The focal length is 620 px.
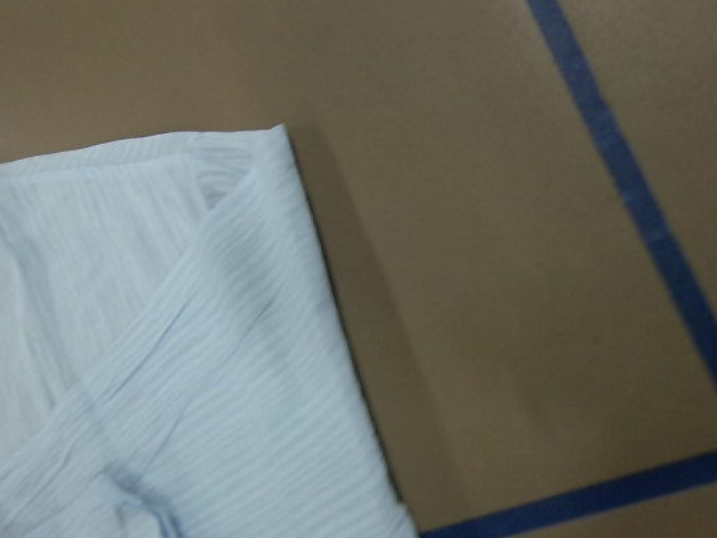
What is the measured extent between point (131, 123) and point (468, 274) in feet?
0.620

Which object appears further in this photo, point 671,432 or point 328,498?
point 328,498

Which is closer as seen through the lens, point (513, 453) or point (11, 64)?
point (513, 453)

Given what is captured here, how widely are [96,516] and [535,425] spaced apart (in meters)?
0.223

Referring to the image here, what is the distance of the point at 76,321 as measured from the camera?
32.3 cm

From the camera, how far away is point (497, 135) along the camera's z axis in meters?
0.234

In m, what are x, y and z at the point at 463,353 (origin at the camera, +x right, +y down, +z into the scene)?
(0.041, 0.033, 0.239)

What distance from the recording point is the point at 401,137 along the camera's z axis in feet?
0.822

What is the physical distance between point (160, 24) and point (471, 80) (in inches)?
6.42

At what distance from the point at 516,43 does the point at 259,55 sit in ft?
0.383

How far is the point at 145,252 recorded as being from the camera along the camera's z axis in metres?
0.303

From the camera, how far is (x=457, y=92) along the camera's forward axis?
24.1 cm

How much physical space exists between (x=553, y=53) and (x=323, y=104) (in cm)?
9.7

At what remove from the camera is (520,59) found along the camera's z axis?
0.759ft

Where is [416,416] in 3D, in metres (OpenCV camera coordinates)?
(0.023, 0.059, 0.246)

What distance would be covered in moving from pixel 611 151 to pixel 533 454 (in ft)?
0.375

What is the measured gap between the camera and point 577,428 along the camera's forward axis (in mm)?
221

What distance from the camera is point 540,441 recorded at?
0.742ft

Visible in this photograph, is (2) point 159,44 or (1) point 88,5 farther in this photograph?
(1) point 88,5

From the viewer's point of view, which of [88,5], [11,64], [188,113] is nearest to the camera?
[188,113]

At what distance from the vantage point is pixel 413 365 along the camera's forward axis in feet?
0.810

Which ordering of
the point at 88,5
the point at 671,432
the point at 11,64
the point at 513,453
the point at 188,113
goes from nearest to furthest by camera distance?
the point at 671,432, the point at 513,453, the point at 188,113, the point at 88,5, the point at 11,64

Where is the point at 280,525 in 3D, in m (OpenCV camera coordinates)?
(-0.033, 0.108, 0.262)
